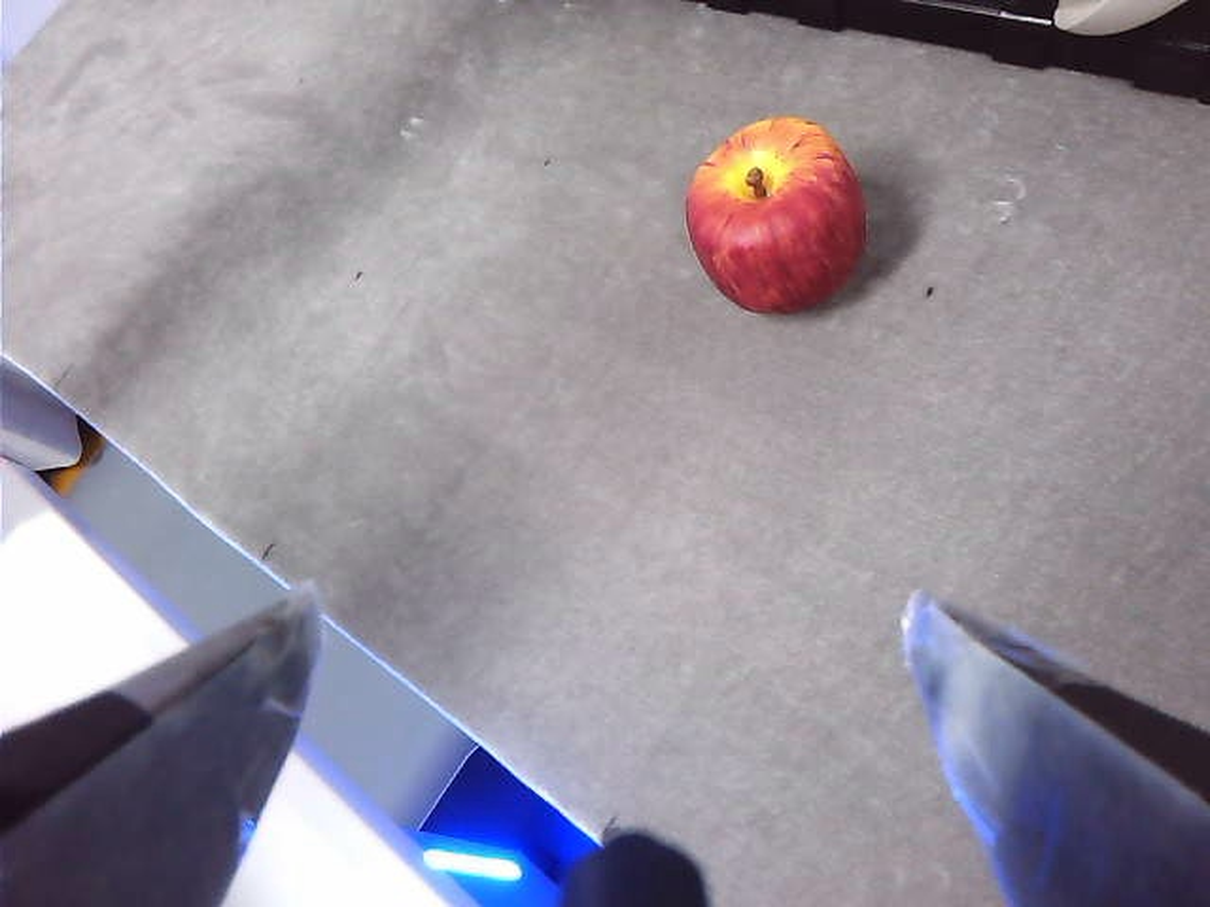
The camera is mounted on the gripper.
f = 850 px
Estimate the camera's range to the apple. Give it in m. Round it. 0.32 m
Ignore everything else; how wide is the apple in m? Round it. 0.06 m
